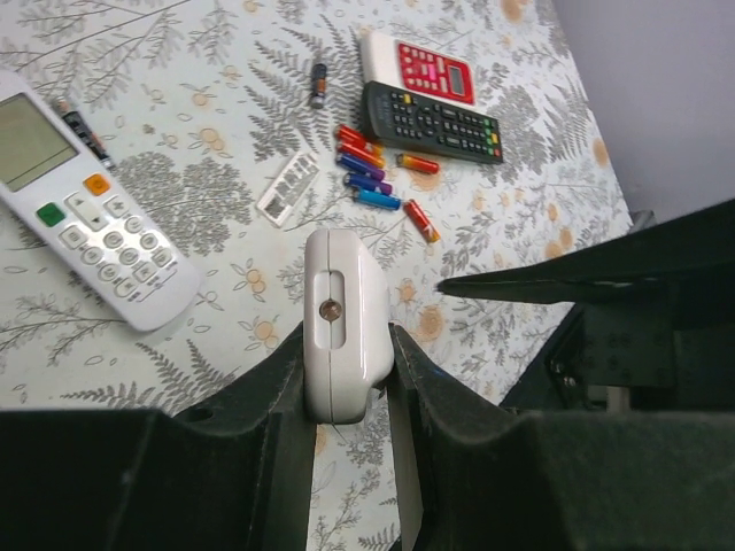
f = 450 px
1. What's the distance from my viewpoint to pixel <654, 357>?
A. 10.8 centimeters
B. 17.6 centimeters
B.
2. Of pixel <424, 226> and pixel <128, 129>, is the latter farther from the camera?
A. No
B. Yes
A.
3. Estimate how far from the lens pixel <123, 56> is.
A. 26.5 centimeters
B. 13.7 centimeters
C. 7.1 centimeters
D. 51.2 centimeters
A.
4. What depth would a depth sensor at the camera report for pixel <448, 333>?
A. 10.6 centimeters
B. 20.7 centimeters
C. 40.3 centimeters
C.
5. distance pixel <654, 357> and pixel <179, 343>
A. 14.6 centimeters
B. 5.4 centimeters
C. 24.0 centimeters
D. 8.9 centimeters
C.
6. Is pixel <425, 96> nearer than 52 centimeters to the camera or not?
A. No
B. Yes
B.
